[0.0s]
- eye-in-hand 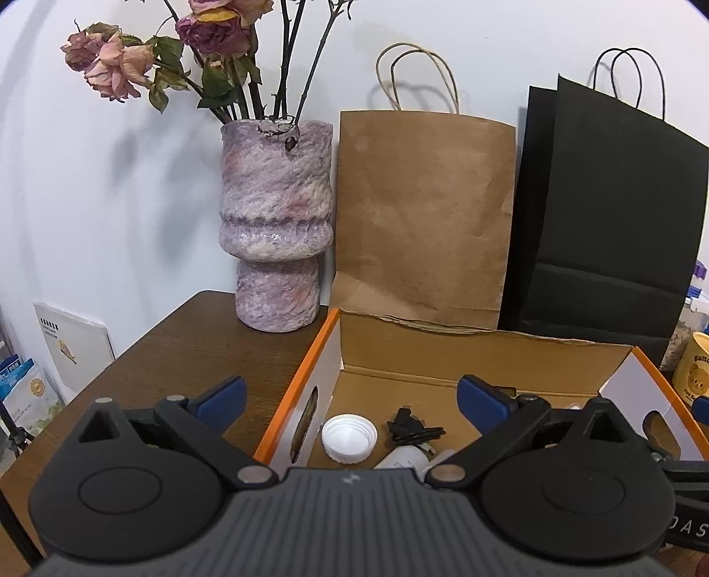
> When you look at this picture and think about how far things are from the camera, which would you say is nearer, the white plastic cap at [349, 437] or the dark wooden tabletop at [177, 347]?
The white plastic cap.
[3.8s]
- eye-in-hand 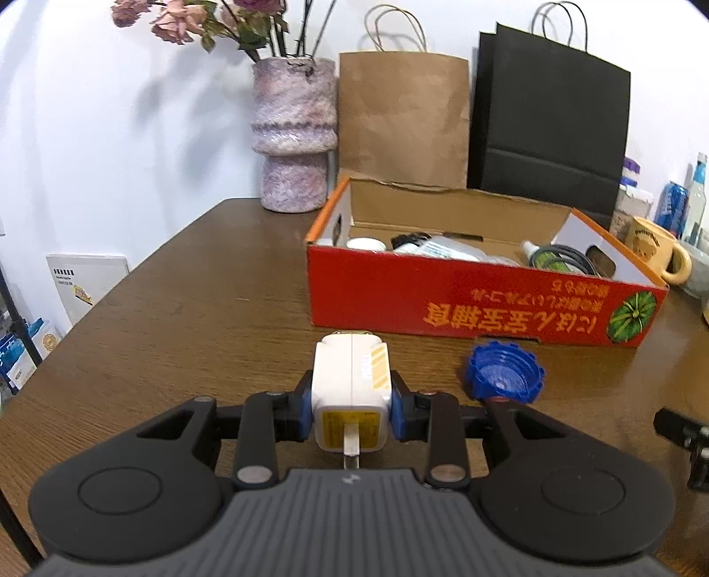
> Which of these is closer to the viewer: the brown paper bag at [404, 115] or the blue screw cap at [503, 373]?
The blue screw cap.
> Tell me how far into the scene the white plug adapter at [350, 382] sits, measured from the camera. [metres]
0.126 metres.
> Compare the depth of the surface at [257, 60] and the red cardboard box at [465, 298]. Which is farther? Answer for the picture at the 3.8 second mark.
The surface at [257, 60].
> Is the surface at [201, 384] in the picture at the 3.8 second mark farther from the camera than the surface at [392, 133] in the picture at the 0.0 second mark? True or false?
False.
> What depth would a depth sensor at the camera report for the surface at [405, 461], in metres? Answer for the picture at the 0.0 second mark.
0.197 metres.
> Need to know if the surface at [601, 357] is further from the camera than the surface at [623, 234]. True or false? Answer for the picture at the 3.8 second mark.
False.
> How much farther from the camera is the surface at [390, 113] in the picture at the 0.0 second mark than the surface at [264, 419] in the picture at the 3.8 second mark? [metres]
0.245 metres.
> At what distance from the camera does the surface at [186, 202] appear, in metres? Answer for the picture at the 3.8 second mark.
0.620 metres.
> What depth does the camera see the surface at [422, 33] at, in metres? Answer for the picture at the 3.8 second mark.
0.401 metres.
